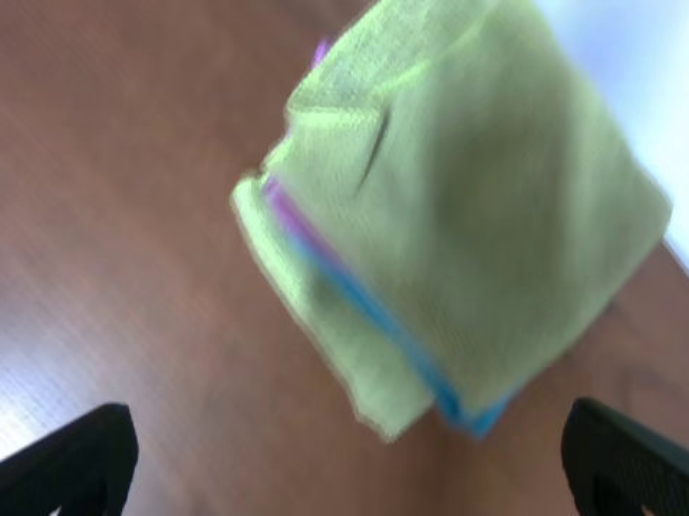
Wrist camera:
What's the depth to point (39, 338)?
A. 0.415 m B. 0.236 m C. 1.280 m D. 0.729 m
B
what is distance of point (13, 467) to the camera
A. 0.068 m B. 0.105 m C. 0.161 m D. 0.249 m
A
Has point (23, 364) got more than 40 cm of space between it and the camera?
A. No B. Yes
A
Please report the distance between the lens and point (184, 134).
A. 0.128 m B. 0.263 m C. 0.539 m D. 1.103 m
B
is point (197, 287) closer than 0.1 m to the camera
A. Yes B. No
B
